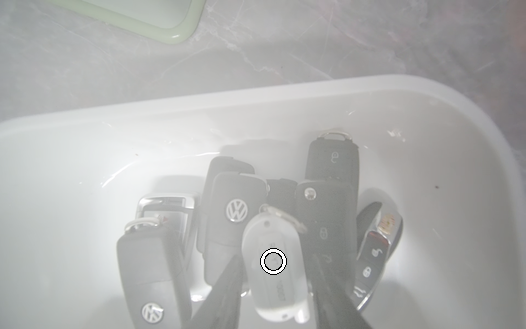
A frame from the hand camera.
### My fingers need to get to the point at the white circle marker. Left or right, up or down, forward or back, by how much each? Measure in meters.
Right by 0.001m, then up by 0.014m, then back by 0.008m.

